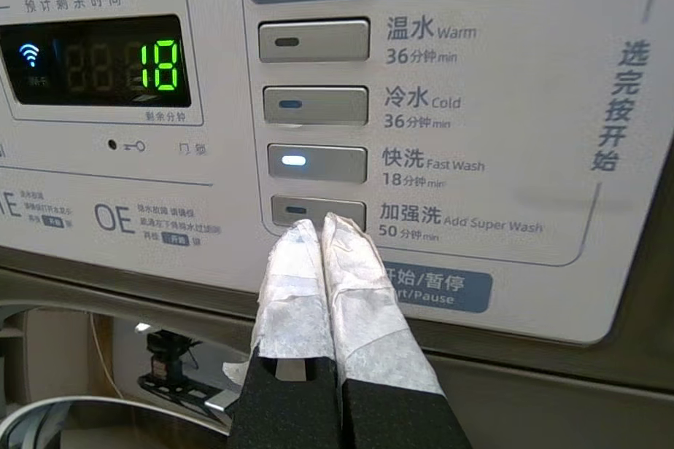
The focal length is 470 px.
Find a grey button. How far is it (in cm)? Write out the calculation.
Pixel: (316, 209)
Edge pixels: (272, 211), (365, 212)
Size in the image = √((365 − 272)² + (212 − 211)²) = 93 px
Physical size ≈ 3.0 cm
Depth = focal length × physical size / size in the image = 470 × 3.0 / 93 = 15.2 cm
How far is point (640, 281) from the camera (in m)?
0.125
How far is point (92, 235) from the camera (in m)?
0.190
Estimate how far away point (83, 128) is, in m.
0.165
